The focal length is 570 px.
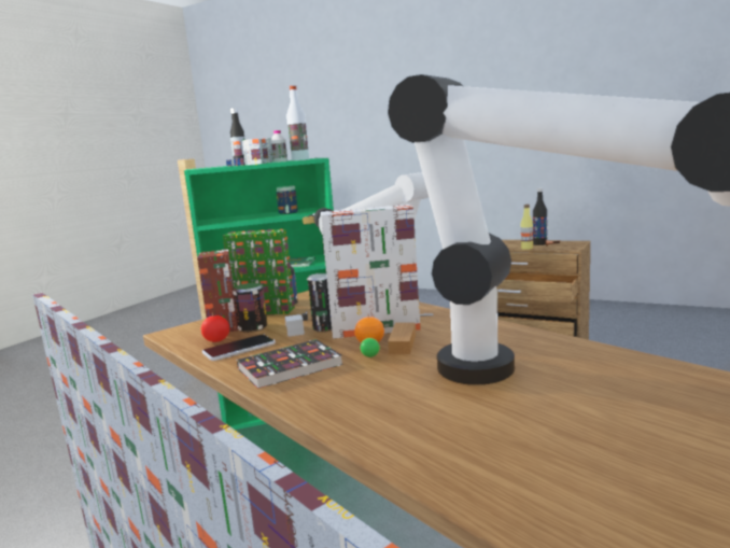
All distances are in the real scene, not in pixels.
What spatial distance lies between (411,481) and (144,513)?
0.44 meters

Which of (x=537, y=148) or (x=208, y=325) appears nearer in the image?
(x=537, y=148)

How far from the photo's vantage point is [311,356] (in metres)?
1.14

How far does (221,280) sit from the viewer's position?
1384 millimetres

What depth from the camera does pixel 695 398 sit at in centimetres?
89.5

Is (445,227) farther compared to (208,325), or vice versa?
(208,325)

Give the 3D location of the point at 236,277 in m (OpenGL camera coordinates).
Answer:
(-0.348, -0.009, -1.526)

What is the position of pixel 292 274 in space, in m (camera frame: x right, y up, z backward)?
(-0.206, 0.000, -1.600)

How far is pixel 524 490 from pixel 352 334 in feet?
2.17

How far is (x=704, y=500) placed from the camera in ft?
2.15

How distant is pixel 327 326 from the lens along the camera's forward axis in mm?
1352

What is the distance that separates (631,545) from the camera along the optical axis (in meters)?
0.59

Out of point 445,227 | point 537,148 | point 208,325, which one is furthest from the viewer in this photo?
point 208,325

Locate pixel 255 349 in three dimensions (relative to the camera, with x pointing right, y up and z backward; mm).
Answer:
(-247, -170, -1270)

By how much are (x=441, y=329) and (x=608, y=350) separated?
1.174 feet

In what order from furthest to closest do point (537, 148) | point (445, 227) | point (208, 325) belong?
1. point (208, 325)
2. point (445, 227)
3. point (537, 148)

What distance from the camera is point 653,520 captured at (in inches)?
24.74

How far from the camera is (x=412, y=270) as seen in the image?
4.218 feet

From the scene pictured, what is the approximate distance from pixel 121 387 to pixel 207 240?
1.77m

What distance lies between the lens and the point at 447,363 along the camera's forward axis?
1025 millimetres

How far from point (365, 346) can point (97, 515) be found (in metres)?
0.71

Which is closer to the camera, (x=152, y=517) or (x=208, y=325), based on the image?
(x=152, y=517)

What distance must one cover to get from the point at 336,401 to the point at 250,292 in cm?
48.6
